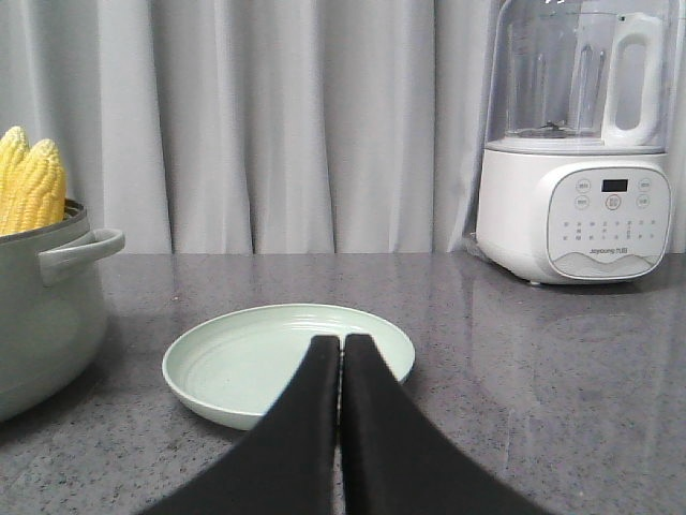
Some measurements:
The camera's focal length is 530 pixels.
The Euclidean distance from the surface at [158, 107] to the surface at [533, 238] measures 22 in.
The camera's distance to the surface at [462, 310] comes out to 23 in.
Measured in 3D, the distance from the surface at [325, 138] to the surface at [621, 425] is 22 in.
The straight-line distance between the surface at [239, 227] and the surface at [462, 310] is 15 in.
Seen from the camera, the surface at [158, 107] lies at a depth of 31 in.
